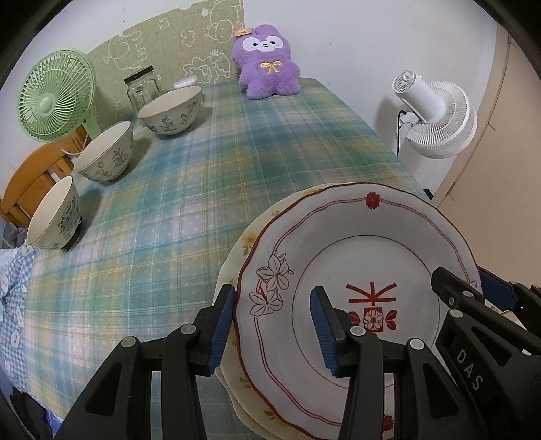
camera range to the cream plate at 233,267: 14 cm.
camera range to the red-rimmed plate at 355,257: 14 cm.
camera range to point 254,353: 10 cm.
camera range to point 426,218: 13 cm.
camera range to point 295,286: 14 cm.
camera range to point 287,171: 24 cm.
